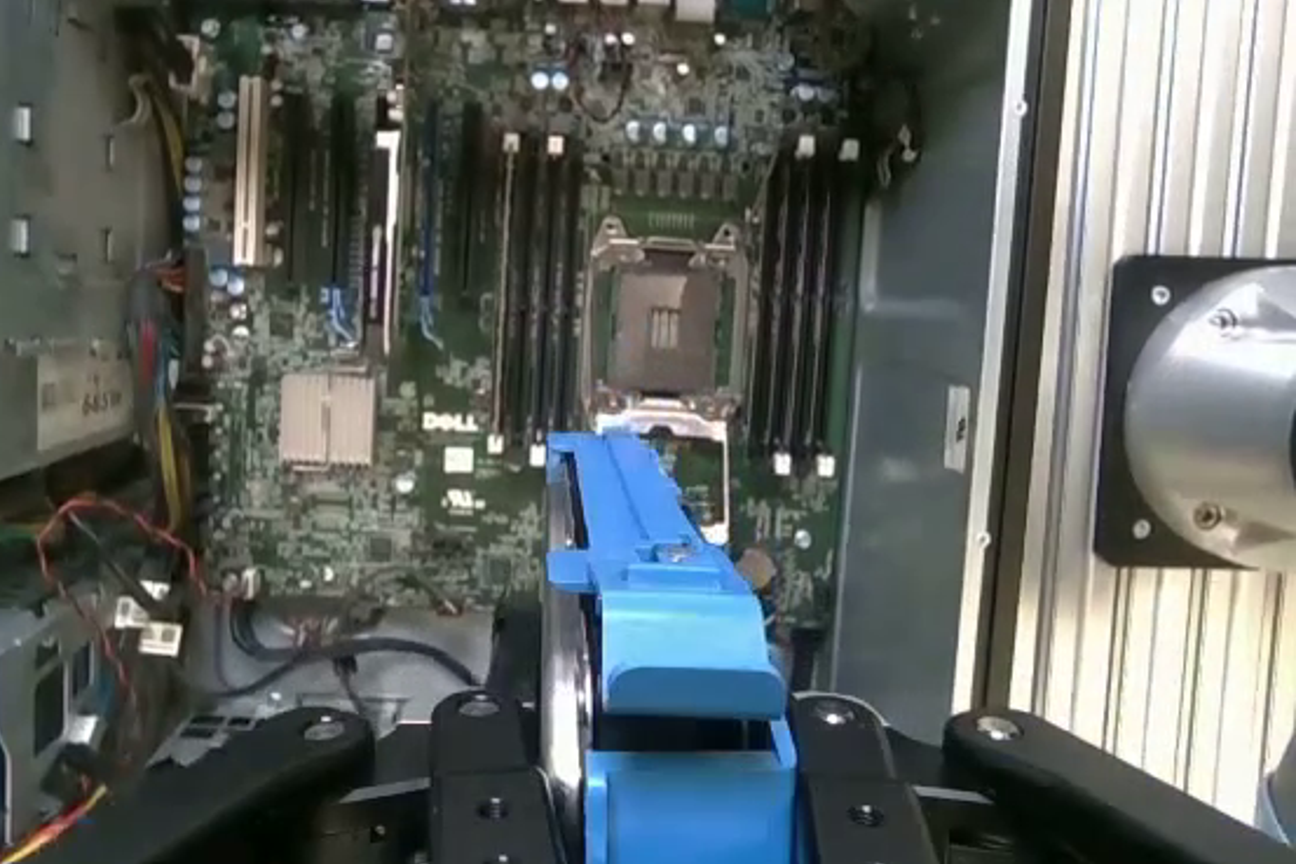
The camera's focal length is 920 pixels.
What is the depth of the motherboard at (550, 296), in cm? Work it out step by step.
Real size ≈ 31.3 cm
Edge pixels: (188, 287), (849, 305)
Apparent size = sqrt((849 - 188)^2 + (305 - 287)^2) = 661 px
Depth = focal length * real size / apparent size = 920 * 31.3 / 661 = 43.6 cm
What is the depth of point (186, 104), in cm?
42.6
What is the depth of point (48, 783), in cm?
31.4
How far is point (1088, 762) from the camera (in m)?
0.093
